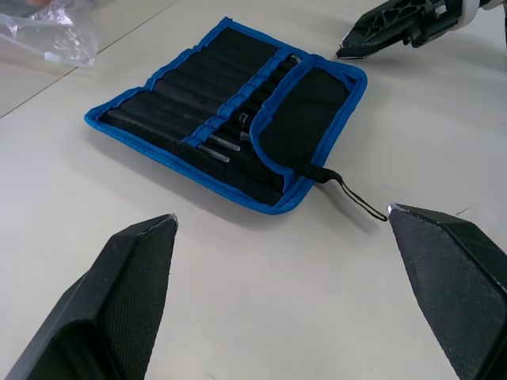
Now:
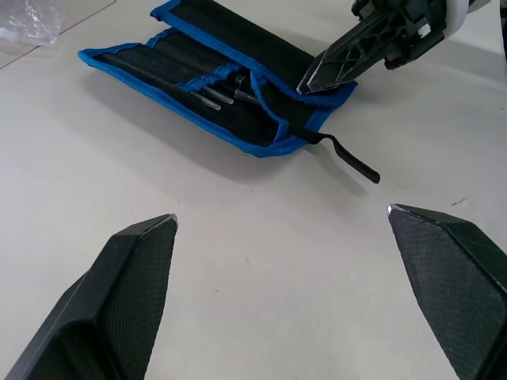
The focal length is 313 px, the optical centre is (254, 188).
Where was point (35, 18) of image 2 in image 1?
[76, 42]
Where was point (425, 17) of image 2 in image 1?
moved
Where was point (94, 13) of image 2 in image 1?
[125, 34]
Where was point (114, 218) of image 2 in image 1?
hidden
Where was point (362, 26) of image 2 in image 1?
moved
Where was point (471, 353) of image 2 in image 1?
on the gripper
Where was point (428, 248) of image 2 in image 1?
on the gripper
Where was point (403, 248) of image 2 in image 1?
on the gripper
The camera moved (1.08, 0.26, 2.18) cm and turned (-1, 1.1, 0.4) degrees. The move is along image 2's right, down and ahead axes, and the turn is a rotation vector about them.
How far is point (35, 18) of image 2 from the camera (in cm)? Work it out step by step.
Match in image 1: (76, 42)
Lens distortion: small
Corrected for the turn = (76, 42) rotated by (1, -1.1, -0.4) degrees = (65, 35)
Disparity in x = 65 - 35 = 30 px
Pixels from centre = 65 - 254 = -189 px
Depth = (focal length * move right - pixels from centre * move ahead) / disparity = (313 * 1.08 - (-189) * 2.18) / 30 = (338.04 - (-412.02)) / 30 = 750.06 / 30 = 25.0 cm
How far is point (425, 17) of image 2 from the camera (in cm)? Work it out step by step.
Match in image 1: it moved, so can't triangulate
Estimated depth: about 19.3 cm
